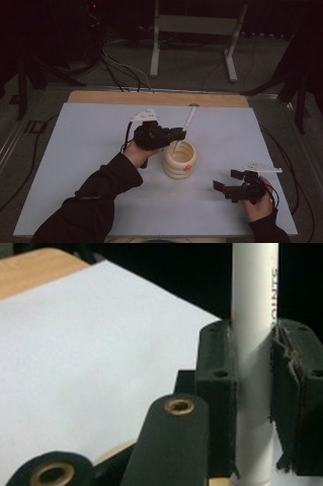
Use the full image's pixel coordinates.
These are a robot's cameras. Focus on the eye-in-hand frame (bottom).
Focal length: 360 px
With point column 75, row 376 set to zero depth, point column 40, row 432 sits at -5.3 centimetres.
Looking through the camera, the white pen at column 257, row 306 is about 8.6 centimetres away.
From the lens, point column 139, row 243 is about 116.3 centimetres away.
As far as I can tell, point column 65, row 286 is 46.3 centimetres from the camera.
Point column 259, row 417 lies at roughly 9.3 centimetres from the camera.
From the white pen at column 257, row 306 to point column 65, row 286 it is 41.1 centimetres.
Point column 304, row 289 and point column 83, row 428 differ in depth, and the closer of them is point column 83, row 428.
